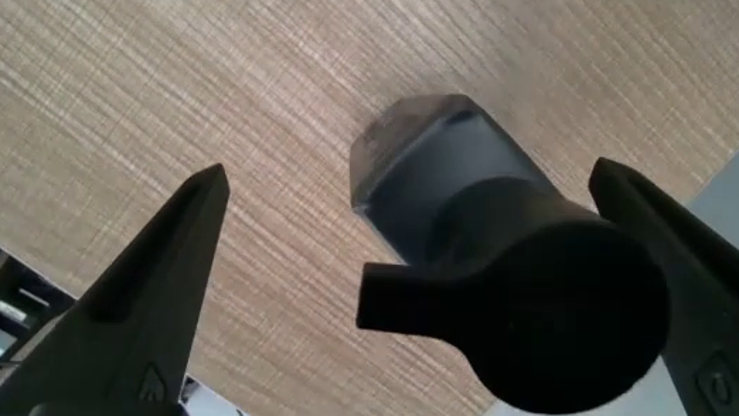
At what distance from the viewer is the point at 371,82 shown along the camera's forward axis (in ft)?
0.601

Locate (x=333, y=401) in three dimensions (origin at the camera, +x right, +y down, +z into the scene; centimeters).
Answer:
(-1.6, 8.6, 20.9)

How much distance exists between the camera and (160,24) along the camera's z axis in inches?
6.92

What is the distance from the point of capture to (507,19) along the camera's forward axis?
18.1 cm

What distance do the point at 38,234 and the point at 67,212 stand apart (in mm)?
15

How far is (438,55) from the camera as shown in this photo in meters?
0.182

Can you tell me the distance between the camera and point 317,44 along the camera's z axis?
7.07 inches

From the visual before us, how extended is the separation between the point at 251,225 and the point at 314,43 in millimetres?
77

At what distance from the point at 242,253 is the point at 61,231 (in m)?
0.073

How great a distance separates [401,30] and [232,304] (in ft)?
0.434

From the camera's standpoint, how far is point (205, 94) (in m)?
0.181

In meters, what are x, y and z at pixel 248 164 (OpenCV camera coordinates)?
(-0.048, -0.017, 0.187)

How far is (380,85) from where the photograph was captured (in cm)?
18.4

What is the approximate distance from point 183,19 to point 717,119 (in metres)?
0.219

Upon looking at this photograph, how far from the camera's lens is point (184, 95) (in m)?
0.181

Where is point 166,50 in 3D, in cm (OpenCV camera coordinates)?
(-7.8, -6.1, 17.8)

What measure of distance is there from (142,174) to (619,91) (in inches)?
7.70

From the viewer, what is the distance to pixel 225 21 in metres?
0.177
